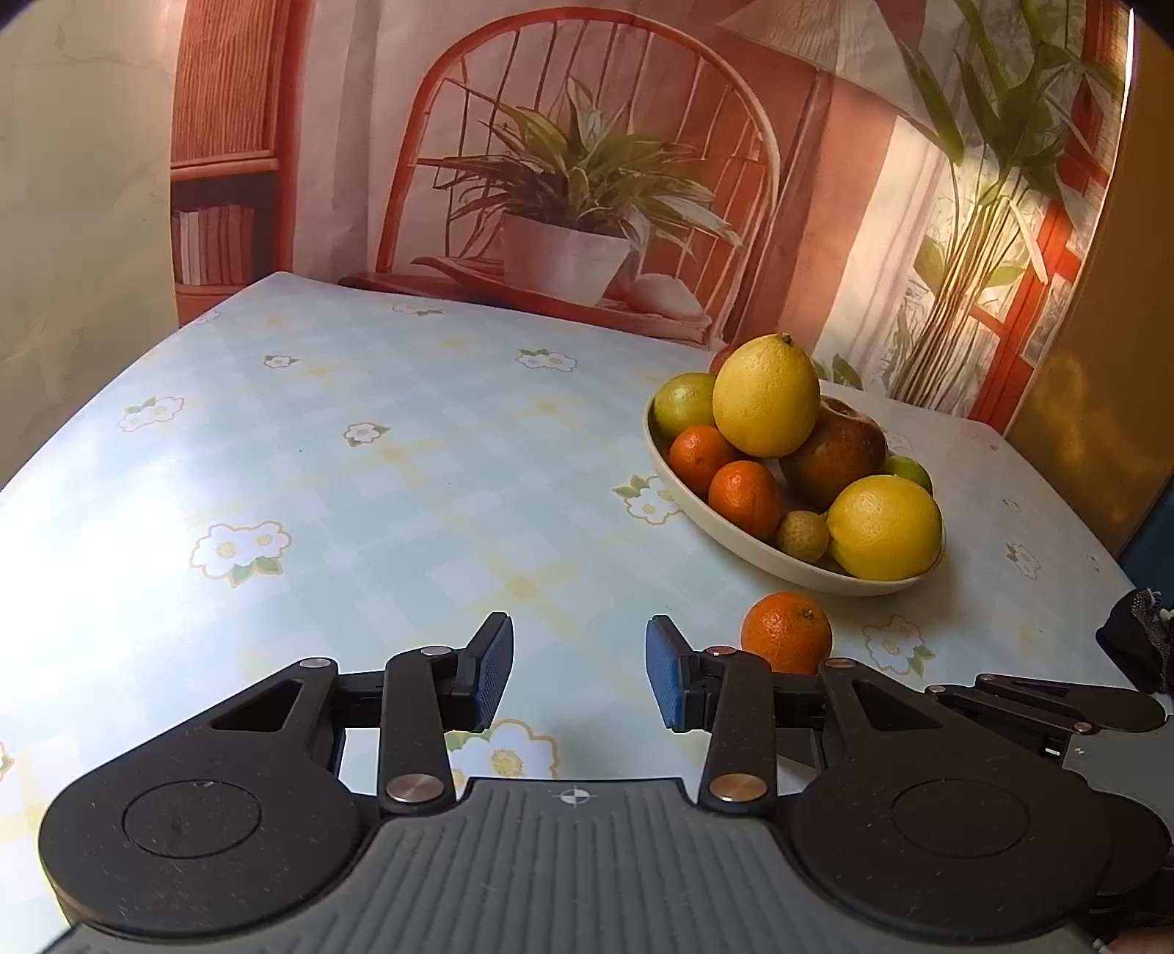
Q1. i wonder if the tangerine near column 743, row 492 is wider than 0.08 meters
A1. no

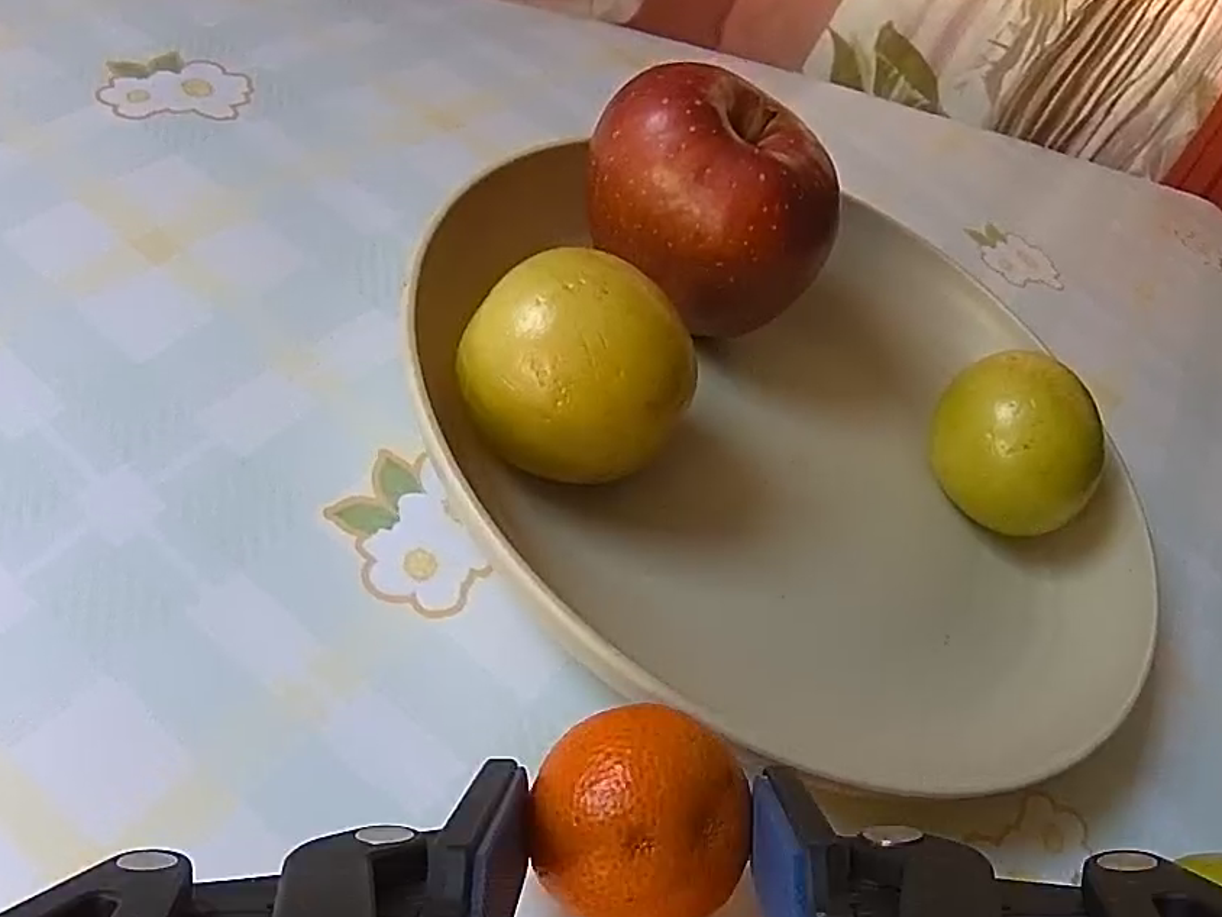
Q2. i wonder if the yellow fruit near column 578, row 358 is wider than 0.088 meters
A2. no

